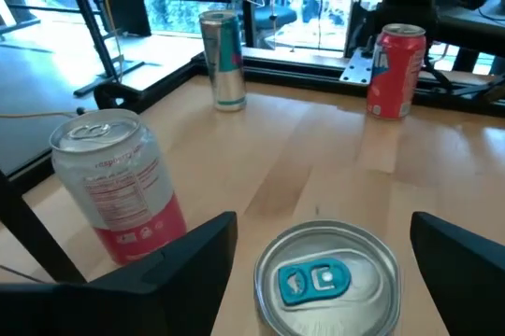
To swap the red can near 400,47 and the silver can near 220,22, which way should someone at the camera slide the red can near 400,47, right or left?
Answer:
left
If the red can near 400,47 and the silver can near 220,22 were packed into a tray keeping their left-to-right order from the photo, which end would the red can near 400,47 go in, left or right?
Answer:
right
